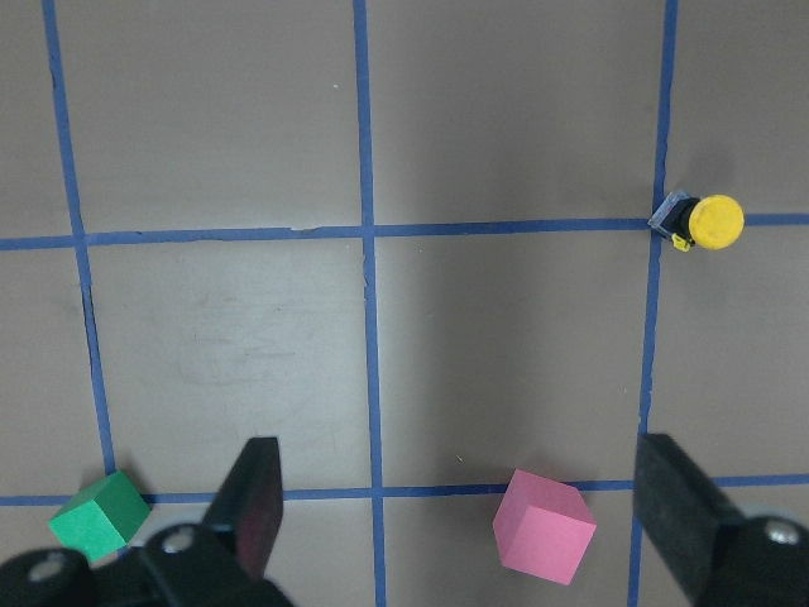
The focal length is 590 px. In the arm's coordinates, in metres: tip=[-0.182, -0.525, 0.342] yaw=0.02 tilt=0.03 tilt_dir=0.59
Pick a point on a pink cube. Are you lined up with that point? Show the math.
Pink cube: at (544, 521)
Going straight down, the gripper lands at: (427, 270)
Offset right in the image ≈ 0.090 m
Offset up in the image ≈ -0.198 m
Image right, in the arm's axes = (cos(yaw), sin(yaw)) = (cos(0.02), sin(0.02)) = (1.000, 0.020)
Image up, in the arm's axes = (-sin(yaw), cos(yaw)) = (-0.020, 1.000)
Move = offset right × image right + offset up × image up = 0.090 × (1.000, 0.020) + (-0.198) × (-0.020, 1.000) = (0.094, -0.196) m
New position = tip + move = (-0.182, -0.525) + (0.094, -0.196) = (-0.088, -0.721) m
Distance to move = √(0.094² + (-0.196)²) = 0.217 m
Lined up (within 0.02 m)? 0.217 ≥ 0.02, so no
